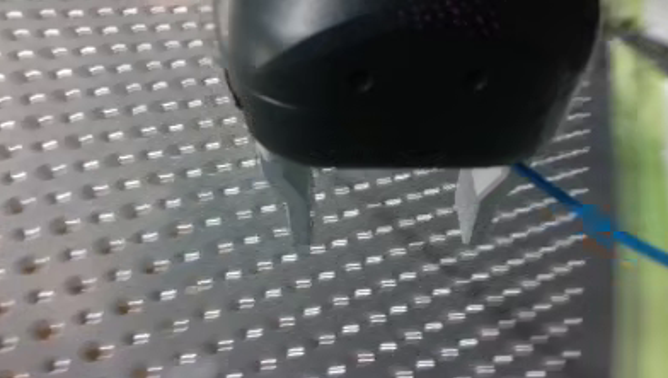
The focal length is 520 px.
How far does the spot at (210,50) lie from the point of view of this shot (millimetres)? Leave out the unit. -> 302
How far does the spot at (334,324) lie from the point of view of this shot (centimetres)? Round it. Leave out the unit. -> 24
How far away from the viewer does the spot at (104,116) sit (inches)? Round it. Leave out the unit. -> 10
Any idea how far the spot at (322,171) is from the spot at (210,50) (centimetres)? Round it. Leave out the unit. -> 10
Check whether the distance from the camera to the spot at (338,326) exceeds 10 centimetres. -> Yes
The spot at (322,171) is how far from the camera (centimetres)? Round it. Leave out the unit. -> 28
